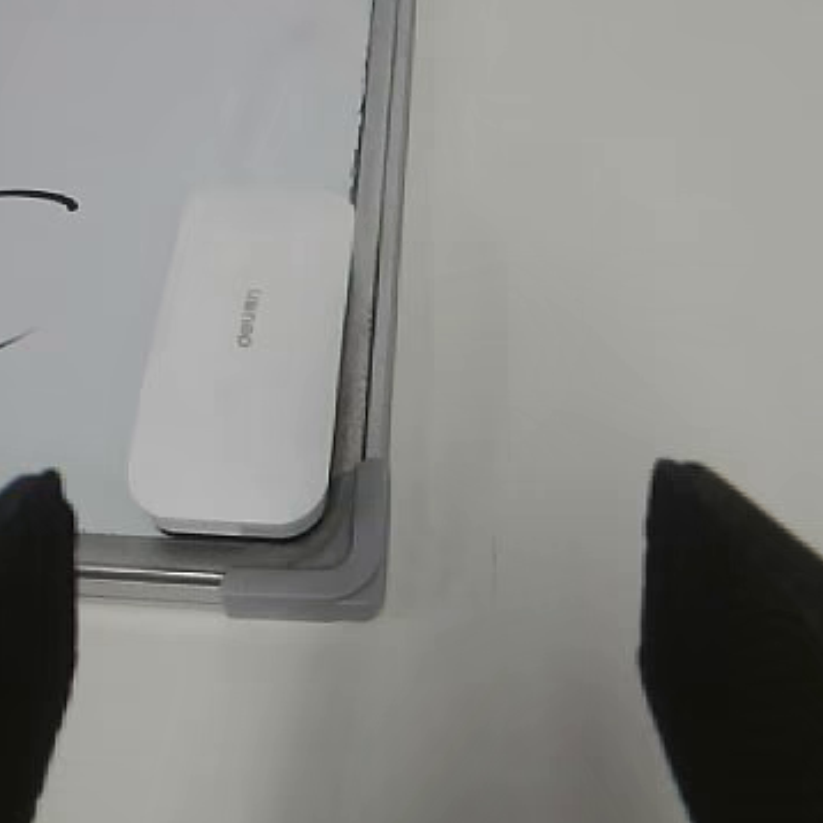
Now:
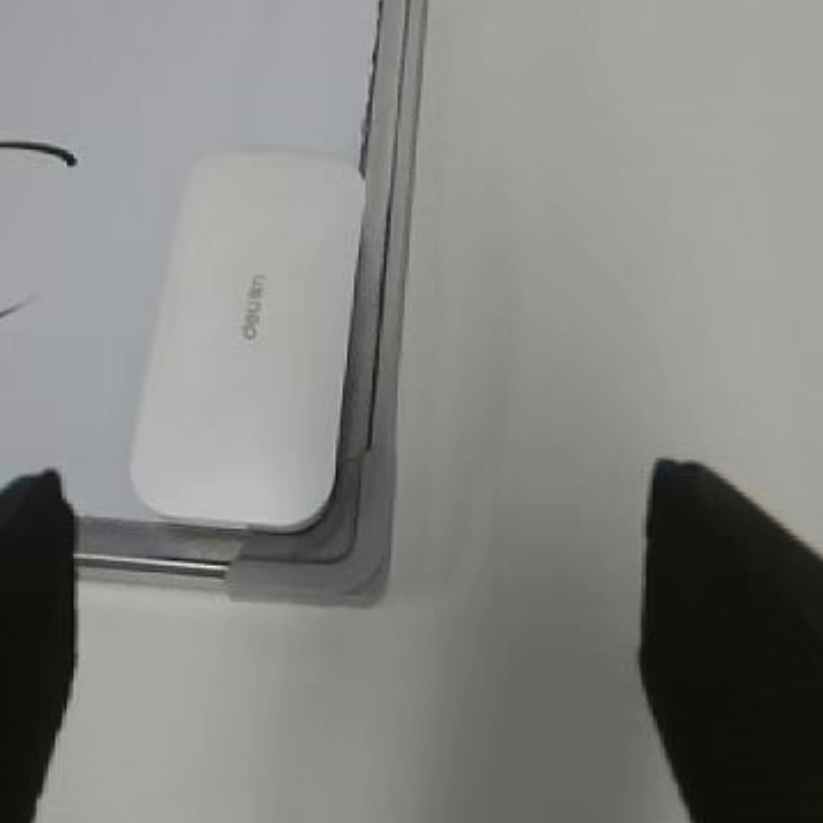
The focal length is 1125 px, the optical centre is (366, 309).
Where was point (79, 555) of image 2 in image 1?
[78, 563]
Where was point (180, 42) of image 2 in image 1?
[178, 100]
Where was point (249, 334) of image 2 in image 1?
[244, 343]
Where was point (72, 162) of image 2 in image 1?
[73, 206]
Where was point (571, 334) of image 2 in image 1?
[561, 354]
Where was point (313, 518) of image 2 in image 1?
[309, 520]
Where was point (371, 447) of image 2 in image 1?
[366, 459]
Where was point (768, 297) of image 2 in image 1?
[752, 316]
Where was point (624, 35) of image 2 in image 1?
[600, 88]
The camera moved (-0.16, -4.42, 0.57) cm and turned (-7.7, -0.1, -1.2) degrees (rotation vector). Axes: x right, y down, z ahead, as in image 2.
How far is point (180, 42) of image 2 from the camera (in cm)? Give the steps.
In image 1: (178, 100)
Lens distortion: small
Without the rotation = (178, 100) rotated by (7.7, 0.1, 1.2) degrees = (180, -65)
Disparity in y = -65 - 42 = -107 px
Pixels from centre = -65 - 309 = -374 px
Depth = (focal length × move down - pixels from centre × move ahead) / disparity = (1125 × (-4.42) - (-374) × 0.57) / (-107) = (-4972.5 - (-213.18)) / (-107) = -4759.32 / (-107) = 44.5 cm
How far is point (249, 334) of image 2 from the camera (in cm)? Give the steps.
In image 1: (244, 343)
Lens distortion: small
Without the rotation = (244, 343) rotated by (7.7, 0.1, 1.2) degrees = (246, 189)
Disparity in y = 189 - 334 = -145 px
Pixels from centre = 189 - 309 = -120 px
Depth = (focal length × move down - pixels from centre × move ahead) / disparity = (1125 × (-4.42) - (-120) × 0.57) / (-145) = (-4972.5 - (-68.4)) / (-145) = -4904.1 / (-145) = 33.8 cm
